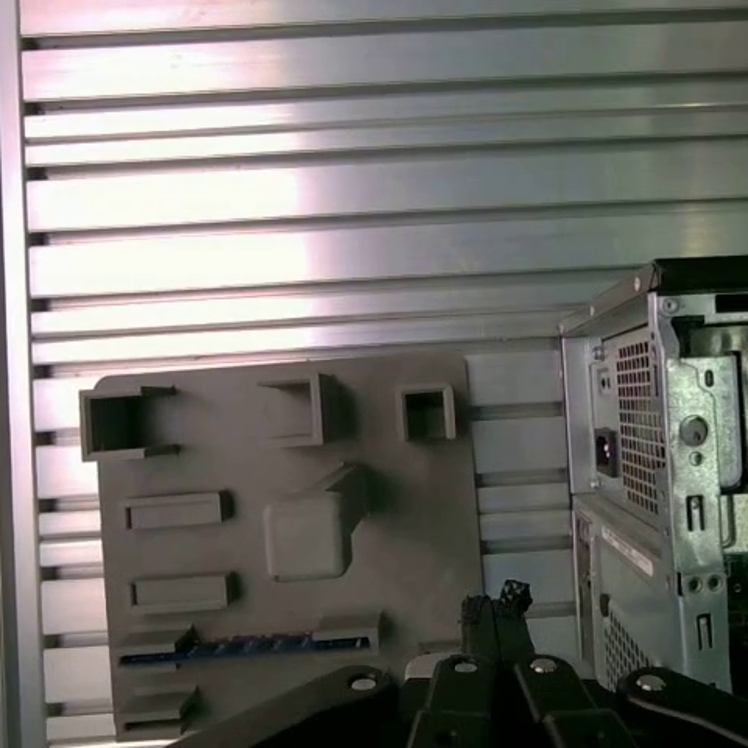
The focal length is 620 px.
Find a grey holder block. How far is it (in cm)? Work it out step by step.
Location: (310, 525)
Endpoints: (313, 487), (320, 579)
Size in pixels = √((320 − 313)² + (579 − 487)²) = 92 px
Actual size ≈ 3.3 cm
Distance = focal length × actual size ÷ size in pixels = 620 × 3.3 ÷ 92 = 22.2 cm
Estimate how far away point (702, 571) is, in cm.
19.8
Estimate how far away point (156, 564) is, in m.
0.355
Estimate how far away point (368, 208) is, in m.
0.371
